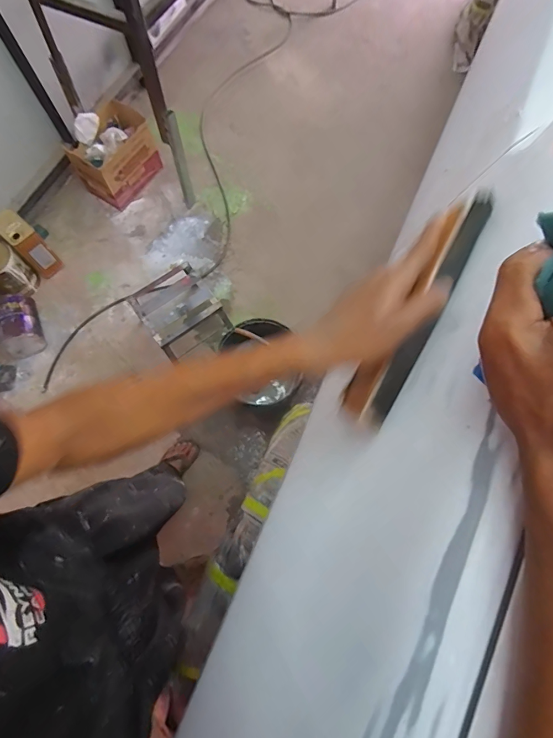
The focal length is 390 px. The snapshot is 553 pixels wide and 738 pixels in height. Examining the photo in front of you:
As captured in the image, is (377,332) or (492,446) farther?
(377,332)

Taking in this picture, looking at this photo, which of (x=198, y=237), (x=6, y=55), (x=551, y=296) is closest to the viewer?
(x=551, y=296)

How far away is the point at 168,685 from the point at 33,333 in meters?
1.328

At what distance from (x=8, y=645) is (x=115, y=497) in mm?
513

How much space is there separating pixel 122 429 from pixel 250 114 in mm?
2114

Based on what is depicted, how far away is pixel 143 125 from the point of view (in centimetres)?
166.1

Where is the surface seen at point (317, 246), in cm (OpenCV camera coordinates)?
(19.4, -58.2, 182.2)

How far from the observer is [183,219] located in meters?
1.800

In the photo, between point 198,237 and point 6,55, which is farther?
point 198,237

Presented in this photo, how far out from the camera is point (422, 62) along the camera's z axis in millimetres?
1949

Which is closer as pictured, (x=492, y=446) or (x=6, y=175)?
(x=492, y=446)

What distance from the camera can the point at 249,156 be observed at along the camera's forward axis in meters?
1.911

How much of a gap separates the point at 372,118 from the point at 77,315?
174.9 cm

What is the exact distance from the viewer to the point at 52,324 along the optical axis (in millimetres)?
1634

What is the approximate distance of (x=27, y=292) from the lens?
1.668m

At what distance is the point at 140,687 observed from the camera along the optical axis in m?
0.483

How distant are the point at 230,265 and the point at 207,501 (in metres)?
1.021

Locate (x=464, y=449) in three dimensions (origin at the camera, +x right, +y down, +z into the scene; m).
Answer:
(0.127, 0.054, 0.260)

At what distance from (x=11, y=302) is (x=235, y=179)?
1138 millimetres

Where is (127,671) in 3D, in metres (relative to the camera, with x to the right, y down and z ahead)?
(-0.168, 0.341, 0.439)

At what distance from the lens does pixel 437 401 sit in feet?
0.992

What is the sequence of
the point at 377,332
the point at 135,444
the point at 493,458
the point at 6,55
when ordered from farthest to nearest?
the point at 6,55 > the point at 135,444 > the point at 377,332 > the point at 493,458

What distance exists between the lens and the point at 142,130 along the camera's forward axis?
5.470 ft
